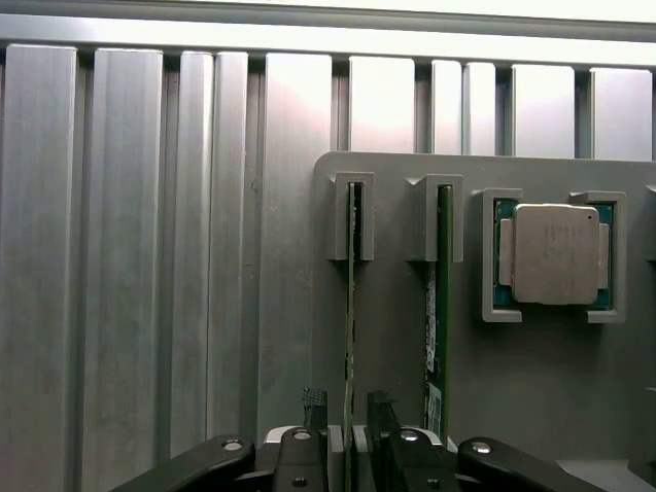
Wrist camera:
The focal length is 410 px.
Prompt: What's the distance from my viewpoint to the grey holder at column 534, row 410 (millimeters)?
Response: about 185 millimeters

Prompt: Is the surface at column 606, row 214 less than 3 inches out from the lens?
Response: nope

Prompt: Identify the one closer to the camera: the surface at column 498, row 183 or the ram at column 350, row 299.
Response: the ram at column 350, row 299

